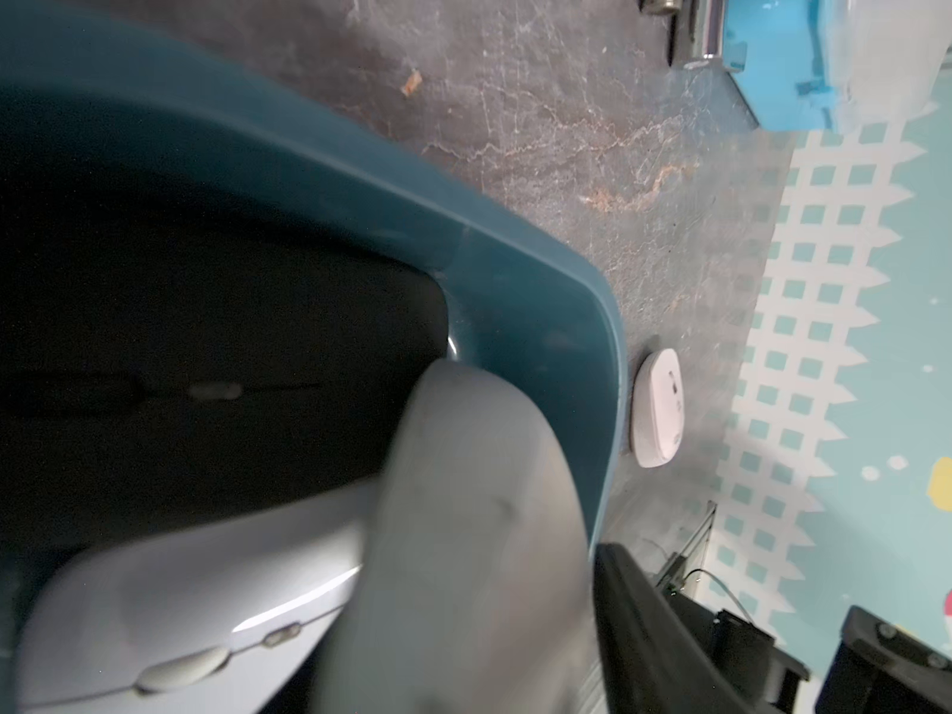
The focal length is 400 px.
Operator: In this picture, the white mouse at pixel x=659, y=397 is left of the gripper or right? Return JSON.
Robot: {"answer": "right"}
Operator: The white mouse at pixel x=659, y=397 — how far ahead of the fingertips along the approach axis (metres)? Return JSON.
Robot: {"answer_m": 0.195}
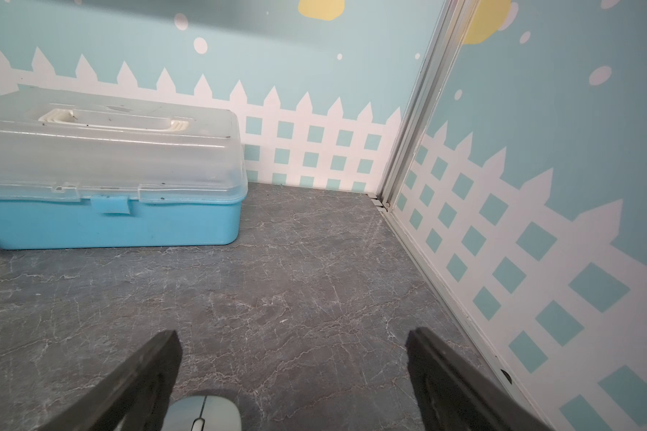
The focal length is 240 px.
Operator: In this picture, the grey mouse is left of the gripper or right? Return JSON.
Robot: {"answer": "left"}
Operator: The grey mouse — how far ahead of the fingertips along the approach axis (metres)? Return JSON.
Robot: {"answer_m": 0.024}
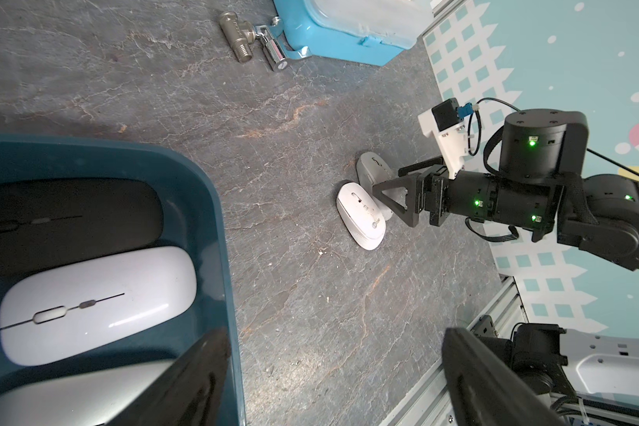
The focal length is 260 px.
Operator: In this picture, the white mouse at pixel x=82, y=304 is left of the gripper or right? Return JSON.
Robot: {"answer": "left"}
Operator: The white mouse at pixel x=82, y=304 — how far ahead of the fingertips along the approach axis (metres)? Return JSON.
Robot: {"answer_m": 0.067}
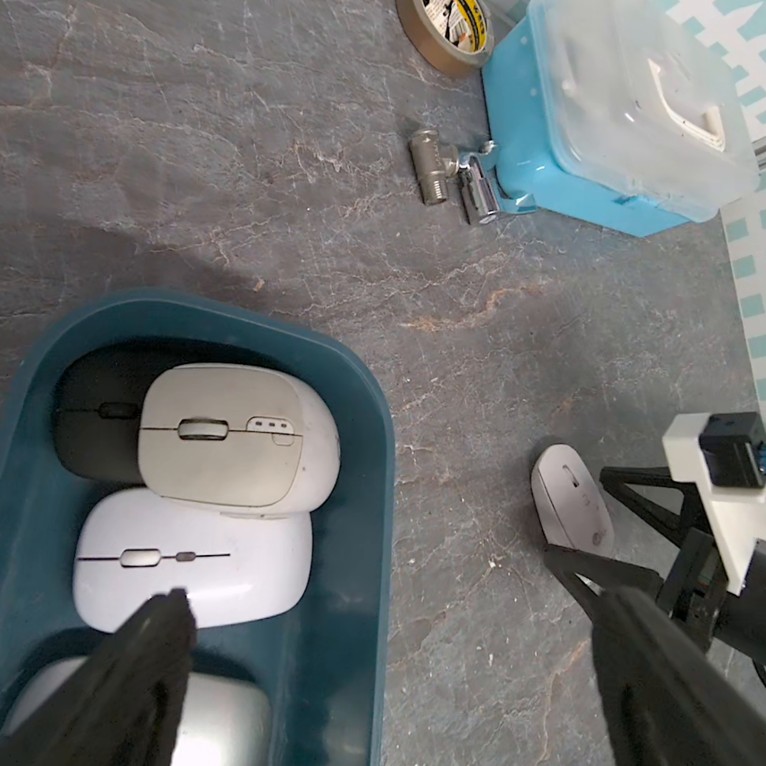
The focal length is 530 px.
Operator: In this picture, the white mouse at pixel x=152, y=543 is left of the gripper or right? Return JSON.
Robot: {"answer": "left"}
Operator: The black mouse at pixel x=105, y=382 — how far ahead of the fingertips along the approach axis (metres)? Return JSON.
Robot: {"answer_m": 0.142}
